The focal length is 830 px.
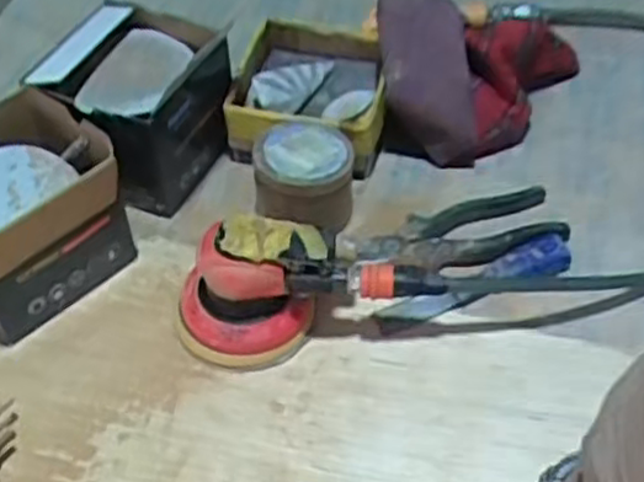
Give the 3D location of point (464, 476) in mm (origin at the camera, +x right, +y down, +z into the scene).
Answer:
(95, 157, 557)

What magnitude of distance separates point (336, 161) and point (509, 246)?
0.152 metres

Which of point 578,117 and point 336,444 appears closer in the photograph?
point 336,444

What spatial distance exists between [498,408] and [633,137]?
0.308 m

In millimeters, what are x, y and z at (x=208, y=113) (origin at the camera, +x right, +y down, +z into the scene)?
(-101, -113, 740)

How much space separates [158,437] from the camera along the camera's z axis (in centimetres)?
58.5

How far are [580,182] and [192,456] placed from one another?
0.392 m

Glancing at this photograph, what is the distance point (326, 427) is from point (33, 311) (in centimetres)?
24.2

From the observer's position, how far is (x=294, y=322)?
620mm

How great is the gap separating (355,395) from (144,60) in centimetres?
37.0

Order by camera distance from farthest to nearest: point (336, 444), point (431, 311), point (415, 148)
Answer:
1. point (415, 148)
2. point (431, 311)
3. point (336, 444)

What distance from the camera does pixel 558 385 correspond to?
23.39 inches

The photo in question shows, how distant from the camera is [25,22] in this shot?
0.991 metres

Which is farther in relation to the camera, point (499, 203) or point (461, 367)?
point (499, 203)

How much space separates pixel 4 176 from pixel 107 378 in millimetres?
176

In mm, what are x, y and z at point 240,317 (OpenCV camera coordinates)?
(-60, 57, 617)

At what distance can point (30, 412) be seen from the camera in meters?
0.597

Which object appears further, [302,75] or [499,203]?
[302,75]

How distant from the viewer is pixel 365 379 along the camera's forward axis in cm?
61.3

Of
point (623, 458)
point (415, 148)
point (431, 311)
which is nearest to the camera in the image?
point (623, 458)

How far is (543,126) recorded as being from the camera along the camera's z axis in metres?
0.738

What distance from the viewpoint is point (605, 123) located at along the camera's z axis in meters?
0.758

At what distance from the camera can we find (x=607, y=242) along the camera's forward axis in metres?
0.670
